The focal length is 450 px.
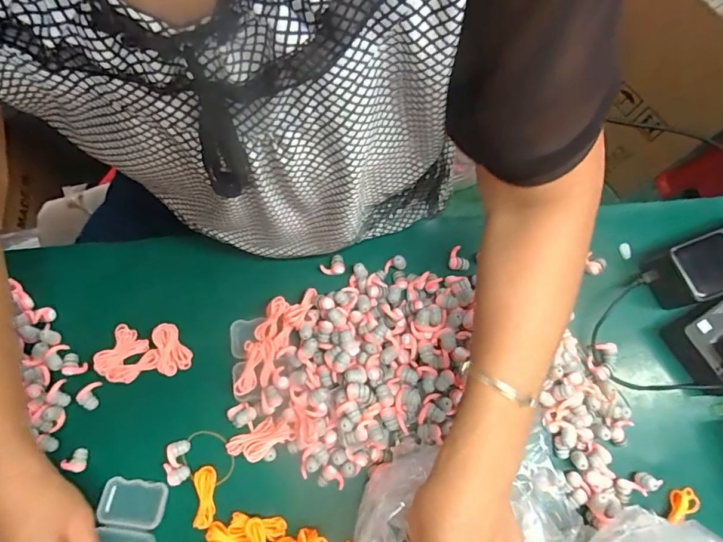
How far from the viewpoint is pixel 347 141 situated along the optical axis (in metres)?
0.265

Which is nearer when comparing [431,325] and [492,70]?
[492,70]

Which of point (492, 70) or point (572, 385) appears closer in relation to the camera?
point (492, 70)

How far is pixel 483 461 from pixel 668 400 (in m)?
0.245

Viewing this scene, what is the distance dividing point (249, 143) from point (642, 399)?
1.344 feet

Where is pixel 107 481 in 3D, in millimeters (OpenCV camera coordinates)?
(-228, 189, 407)

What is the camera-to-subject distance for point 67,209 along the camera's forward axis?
2.329 feet

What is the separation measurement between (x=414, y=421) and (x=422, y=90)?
27.4 cm

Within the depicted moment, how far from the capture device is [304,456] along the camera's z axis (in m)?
0.404

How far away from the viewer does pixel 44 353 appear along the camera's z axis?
0.429 m

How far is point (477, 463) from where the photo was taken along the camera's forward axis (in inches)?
11.50

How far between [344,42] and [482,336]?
0.198 meters

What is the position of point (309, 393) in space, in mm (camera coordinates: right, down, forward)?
(-47, 110, 407)

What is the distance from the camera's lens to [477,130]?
0.255m

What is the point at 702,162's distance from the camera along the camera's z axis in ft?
3.724

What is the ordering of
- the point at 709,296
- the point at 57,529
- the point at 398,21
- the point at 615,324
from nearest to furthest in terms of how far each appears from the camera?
the point at 398,21
the point at 57,529
the point at 709,296
the point at 615,324

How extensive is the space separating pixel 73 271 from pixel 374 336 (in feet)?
1.042

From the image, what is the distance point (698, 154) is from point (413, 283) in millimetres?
1147

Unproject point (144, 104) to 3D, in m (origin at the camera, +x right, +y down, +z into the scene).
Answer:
(-0.119, -0.091, 0.249)

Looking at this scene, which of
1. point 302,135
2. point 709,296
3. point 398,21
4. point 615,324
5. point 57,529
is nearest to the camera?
point 398,21

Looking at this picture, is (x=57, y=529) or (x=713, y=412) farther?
(x=713, y=412)

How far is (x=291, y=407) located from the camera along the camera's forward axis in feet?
1.358

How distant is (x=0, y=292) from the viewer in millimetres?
352
